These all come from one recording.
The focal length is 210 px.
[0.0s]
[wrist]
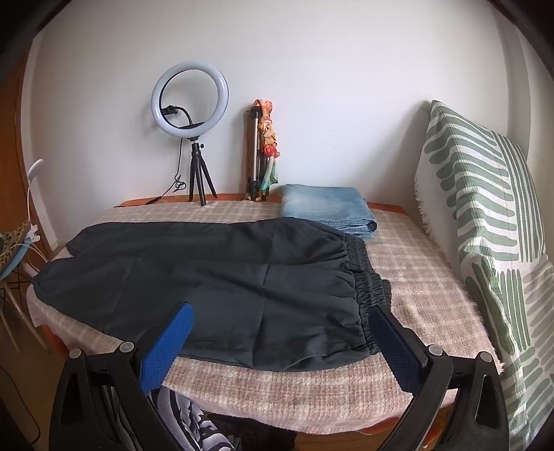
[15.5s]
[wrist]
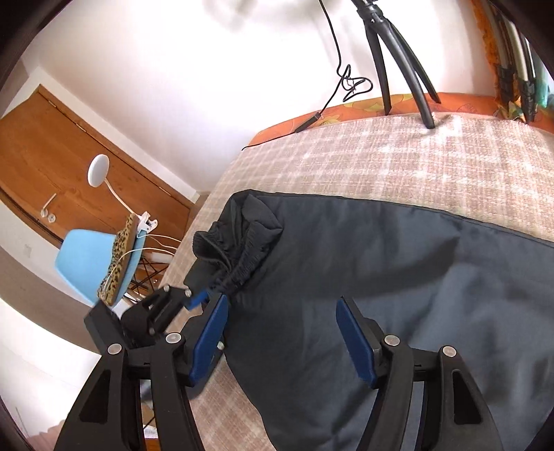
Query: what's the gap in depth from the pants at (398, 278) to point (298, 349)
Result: 2.9 cm
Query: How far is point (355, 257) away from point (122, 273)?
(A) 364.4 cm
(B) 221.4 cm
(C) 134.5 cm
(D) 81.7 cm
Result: (D) 81.7 cm
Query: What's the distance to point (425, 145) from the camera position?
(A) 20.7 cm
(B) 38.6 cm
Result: (A) 20.7 cm
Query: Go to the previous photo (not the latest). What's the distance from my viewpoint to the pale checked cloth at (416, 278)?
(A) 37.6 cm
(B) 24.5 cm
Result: (A) 37.6 cm
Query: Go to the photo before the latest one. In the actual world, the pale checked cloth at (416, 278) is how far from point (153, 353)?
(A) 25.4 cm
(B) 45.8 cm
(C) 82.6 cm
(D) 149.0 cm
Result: (B) 45.8 cm
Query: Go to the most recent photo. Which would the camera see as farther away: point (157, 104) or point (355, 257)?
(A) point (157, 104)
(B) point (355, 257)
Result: (A) point (157, 104)
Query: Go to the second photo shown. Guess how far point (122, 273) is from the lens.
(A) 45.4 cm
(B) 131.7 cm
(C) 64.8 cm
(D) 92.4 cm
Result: (C) 64.8 cm
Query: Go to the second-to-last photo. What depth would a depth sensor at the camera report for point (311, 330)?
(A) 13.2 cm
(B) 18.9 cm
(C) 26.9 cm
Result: (C) 26.9 cm
